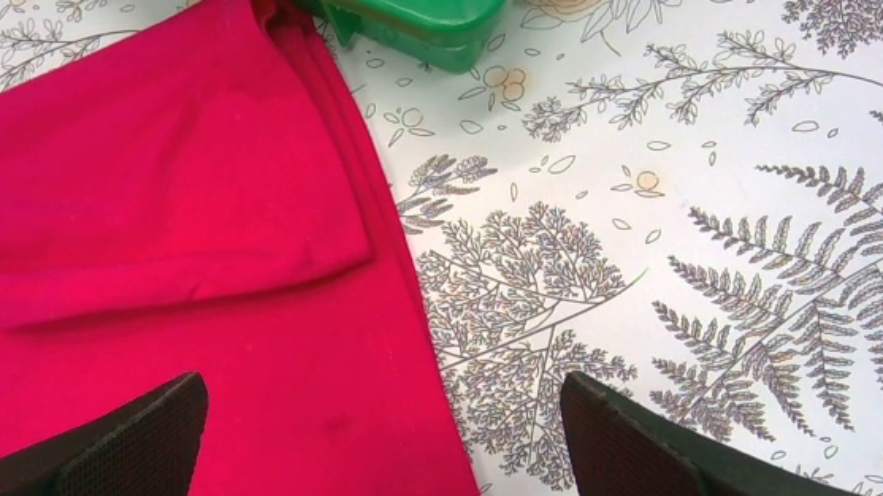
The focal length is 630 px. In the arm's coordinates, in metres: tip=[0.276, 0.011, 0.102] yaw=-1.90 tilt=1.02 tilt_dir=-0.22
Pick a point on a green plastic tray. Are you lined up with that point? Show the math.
Green plastic tray: pixel (438, 15)
Going straight down, the gripper lands at: (428, 390)
Offset right in the image ≈ 0.012 m
Offset up in the image ≈ 0.113 m
Image right, in the arm's axes = (cos(yaw), sin(yaw)) = (cos(-1.90), sin(-1.90)) = (-0.323, -0.946)
Image up, in the arm's axes = (-sin(yaw), cos(yaw)) = (0.946, -0.323)
Move = offset right × image right + offset up × image up = 0.012 × (-0.323, -0.946) + 0.113 × (0.946, -0.323) = (0.103, -0.048) m
New position = tip + move = (0.276, 0.011) + (0.103, -0.048) = (0.379, -0.037) m
Distance to move = √(0.103² + (-0.048)²) = 0.114 m
Lined up (within 0.02 m)? 0.114 ≥ 0.02, so no
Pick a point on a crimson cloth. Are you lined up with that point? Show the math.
Crimson cloth: pixel (162, 209)
Going straight down, the gripper lands at: (428, 390)
Offset right in the image ≈ -0.109 m
Offset up in the image ≈ 0.075 m
Image right, in the arm's axes = (cos(yaw), sin(yaw)) = (cos(-1.90), sin(-1.90)) = (-0.323, -0.946)
Image up, in the arm's axes = (-sin(yaw), cos(yaw)) = (0.946, -0.323)
Move = offset right × image right + offset up × image up = -0.109 × (-0.323, -0.946) + 0.075 × (0.946, -0.323) = (0.106, 0.079) m
New position = tip + move = (0.276, 0.011) + (0.106, 0.079) = (0.382, 0.090) m
Distance to move = √(0.106² + 0.079²) = 0.132 m
Lined up (within 0.02 m)? 0.132 ≥ 0.02, so no
